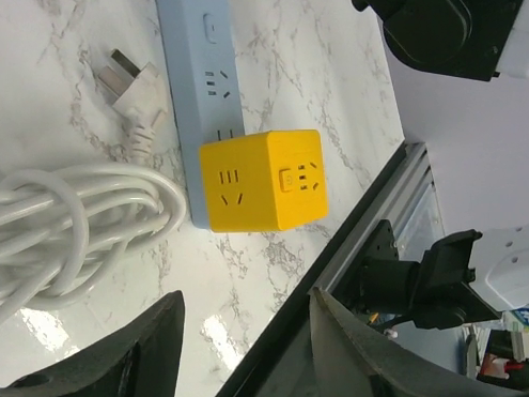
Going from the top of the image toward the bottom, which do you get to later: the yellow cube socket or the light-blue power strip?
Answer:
the yellow cube socket
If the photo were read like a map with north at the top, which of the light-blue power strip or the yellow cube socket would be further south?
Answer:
the yellow cube socket
